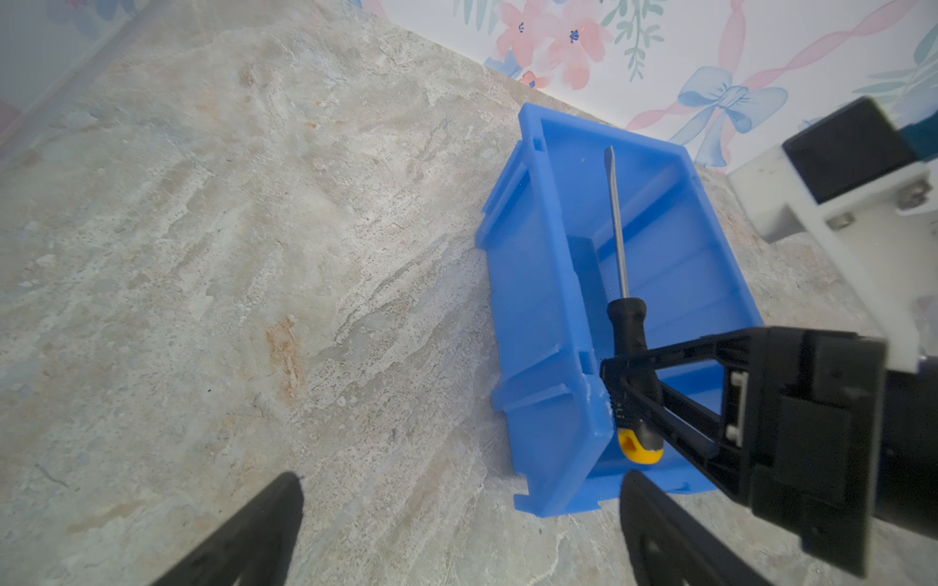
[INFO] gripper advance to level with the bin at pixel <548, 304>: 10.6 centimetres.
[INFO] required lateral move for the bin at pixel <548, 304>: Right.
